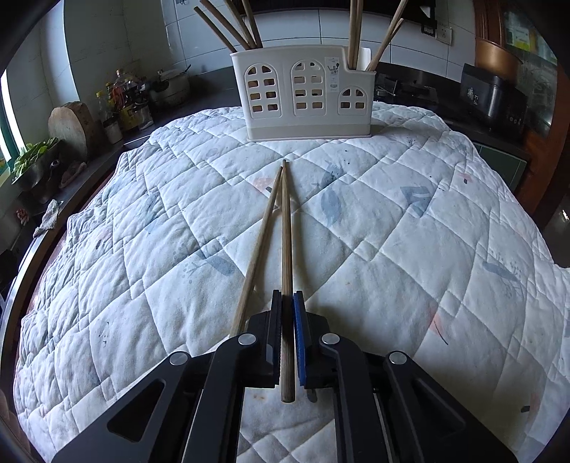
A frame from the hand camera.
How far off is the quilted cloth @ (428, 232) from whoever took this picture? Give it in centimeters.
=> 16.5 centimeters
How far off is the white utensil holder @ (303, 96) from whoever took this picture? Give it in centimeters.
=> 24.6 centimeters
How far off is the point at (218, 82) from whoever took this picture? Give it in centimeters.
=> 81.6 centimeters
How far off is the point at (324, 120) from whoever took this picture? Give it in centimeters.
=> 27.4 centimeters
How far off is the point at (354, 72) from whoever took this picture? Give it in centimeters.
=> 21.3 centimeters
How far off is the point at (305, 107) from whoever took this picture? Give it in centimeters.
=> 26.0 centimeters
